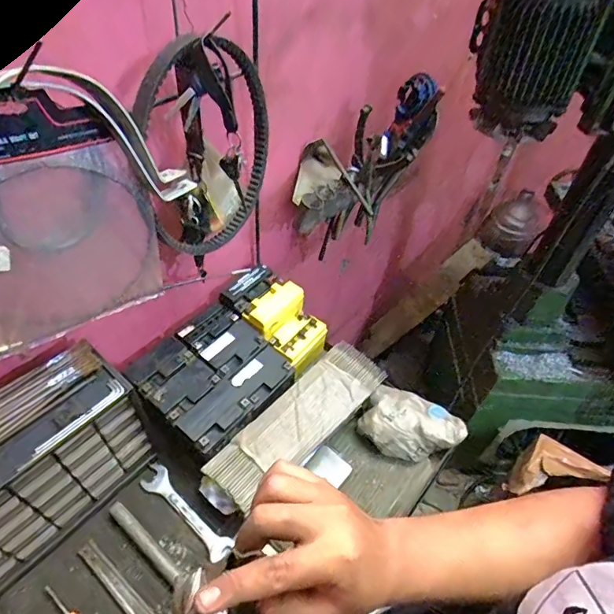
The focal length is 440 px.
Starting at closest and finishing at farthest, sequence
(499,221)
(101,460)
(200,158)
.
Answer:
(200,158)
(101,460)
(499,221)

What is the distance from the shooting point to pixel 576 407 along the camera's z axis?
3.816 feet

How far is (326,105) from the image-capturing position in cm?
89.8

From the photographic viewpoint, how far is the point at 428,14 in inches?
40.90

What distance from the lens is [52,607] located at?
0.587 meters

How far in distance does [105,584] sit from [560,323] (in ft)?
3.707

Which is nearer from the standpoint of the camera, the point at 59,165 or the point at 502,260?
the point at 59,165

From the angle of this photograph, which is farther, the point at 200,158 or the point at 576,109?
the point at 576,109

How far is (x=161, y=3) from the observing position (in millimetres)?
516

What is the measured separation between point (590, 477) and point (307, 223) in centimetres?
94.4

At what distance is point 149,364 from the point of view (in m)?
0.758

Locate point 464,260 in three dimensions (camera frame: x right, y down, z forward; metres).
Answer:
(0.564, -0.167, 1.602)

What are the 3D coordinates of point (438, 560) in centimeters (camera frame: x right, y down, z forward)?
(10.1, 19.4, 33.8)

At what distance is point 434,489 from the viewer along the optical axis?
1.425m

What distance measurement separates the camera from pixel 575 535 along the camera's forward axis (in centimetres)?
37.1

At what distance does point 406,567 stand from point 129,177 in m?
0.470

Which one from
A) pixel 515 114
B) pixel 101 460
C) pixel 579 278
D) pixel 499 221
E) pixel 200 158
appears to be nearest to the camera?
pixel 200 158

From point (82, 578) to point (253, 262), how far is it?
57.9 cm

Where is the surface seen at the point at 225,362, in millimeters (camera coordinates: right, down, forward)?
(-142, 97, 773)

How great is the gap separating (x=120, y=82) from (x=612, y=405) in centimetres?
127.6

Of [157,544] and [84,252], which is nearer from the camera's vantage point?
[84,252]

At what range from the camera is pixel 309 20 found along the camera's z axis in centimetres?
79.6

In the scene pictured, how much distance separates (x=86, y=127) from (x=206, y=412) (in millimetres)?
440
